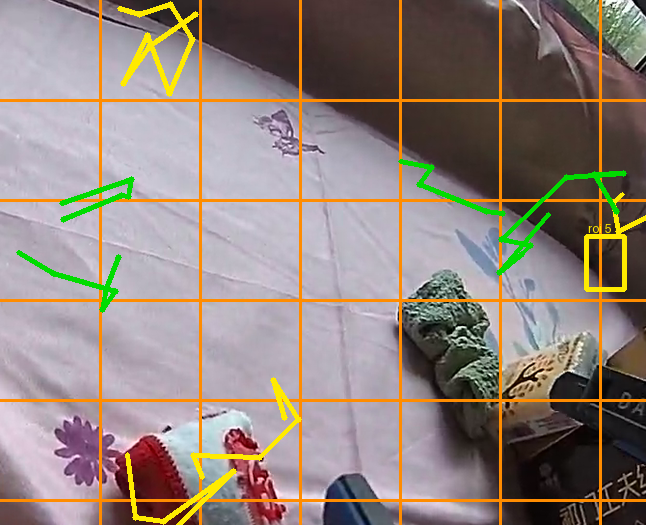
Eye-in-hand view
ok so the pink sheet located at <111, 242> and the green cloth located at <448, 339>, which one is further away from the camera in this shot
The green cloth, by depth.

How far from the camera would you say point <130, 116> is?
0.335 metres or so.

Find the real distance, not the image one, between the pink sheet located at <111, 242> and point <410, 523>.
I get 0.196 metres.

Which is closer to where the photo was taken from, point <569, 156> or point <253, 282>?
Point <253, 282>, by the look of it.

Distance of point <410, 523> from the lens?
Close to 0.264 metres.

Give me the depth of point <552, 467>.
I'd say 0.326 metres.

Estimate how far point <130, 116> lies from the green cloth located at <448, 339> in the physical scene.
The distance is about 0.230 metres.

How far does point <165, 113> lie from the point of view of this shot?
I'd estimate 0.359 metres.

